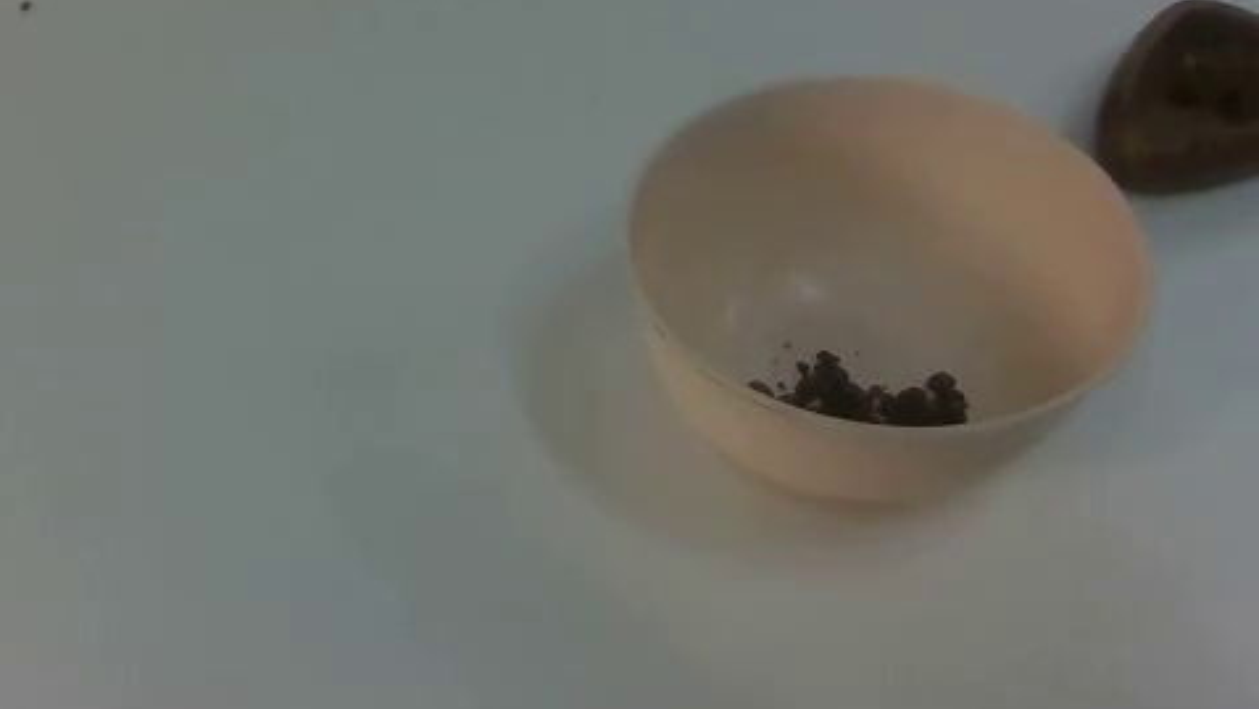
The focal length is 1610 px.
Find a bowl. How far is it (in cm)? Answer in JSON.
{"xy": [910, 230], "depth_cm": 52.4}
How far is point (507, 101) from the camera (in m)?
0.613
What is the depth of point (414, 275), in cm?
55.4
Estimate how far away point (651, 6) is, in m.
0.649
